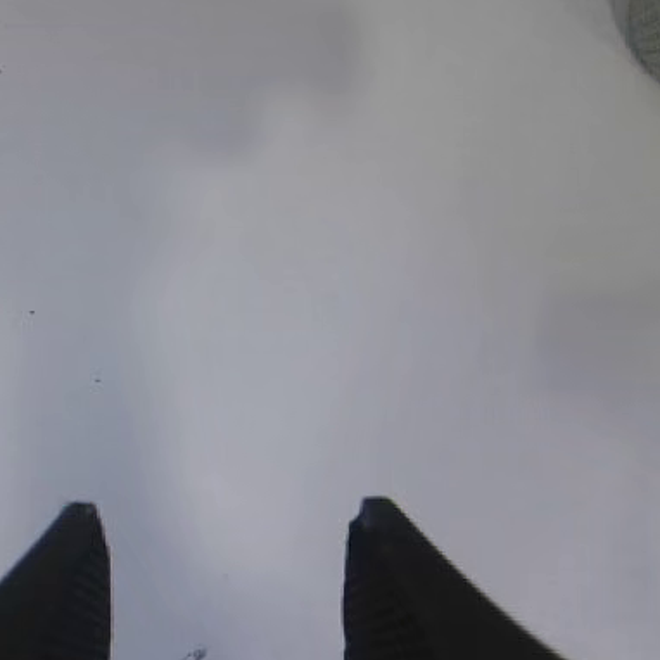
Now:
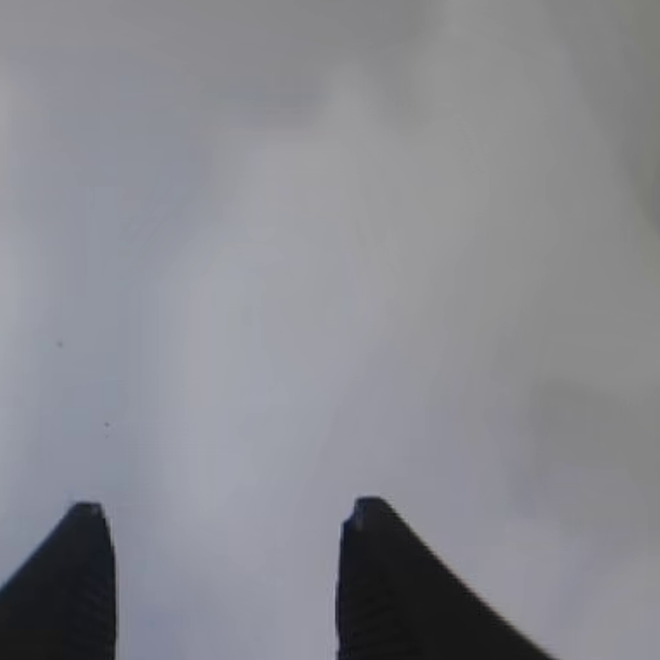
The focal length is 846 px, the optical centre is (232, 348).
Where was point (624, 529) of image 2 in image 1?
[645, 349]
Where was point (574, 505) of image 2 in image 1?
[586, 337]
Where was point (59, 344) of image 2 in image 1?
[26, 303]
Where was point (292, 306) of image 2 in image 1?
[247, 207]
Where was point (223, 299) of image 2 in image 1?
[176, 218]
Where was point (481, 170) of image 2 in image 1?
[401, 20]
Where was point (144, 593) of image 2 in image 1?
[175, 528]
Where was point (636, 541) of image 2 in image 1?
out of view
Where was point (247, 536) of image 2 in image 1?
[262, 448]
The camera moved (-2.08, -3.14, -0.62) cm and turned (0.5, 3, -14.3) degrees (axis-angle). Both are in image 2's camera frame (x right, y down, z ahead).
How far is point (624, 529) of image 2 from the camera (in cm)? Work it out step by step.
Same point in image 1: (645, 349)
Lens distortion: small
Without the rotation = (645, 349) rotated by (-0.5, -3, 14.3) degrees = (579, 450)
Disparity in y = 450 - 529 = -79 px
Pixels from centre = 450 - 348 = 102 px
Depth = (focal length * move down - pixels from centre * move ahead) / disparity = (846 * (-3.14) - 102 * (-0.62)) / (-79) = (-2656.44 - (-63.24)) / (-79) = -2593.2 / (-79) = 32.8 cm
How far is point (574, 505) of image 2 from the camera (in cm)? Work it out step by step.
Same point in image 1: (586, 337)
Lens distortion: small
Without the rotation = (586, 337) rotated by (-0.5, -3, 14.3) degrees = (527, 425)
Disparity in y = 425 - 505 = -80 px
Pixels from centre = 425 - 348 = 77 px
Depth = (focal length * move down - pixels from centre * move ahead) / disparity = (846 * (-3.14) - 77 * (-0.62)) / (-80) = (-2656.44 - (-47.74)) / (-80) = -2608.7 / (-80) = 32.6 cm
